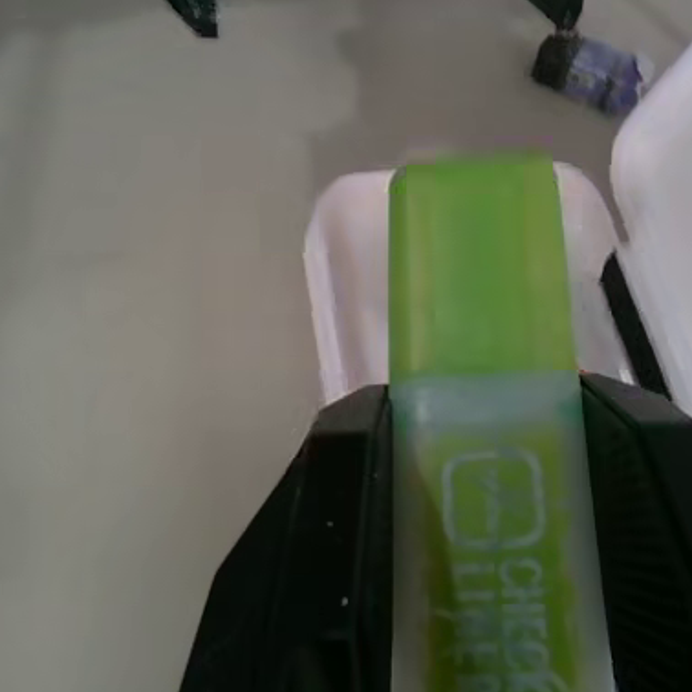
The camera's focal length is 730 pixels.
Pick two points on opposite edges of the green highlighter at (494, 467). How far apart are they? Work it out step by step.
Physical size ≈ 2.2 cm
Opposite edges: (396, 468), (587, 467)
Size in pixels = √((587 - 396)² + (468 - 467)²) = 191 px
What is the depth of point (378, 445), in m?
0.08
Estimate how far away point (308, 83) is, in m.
0.26
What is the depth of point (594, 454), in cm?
8.4
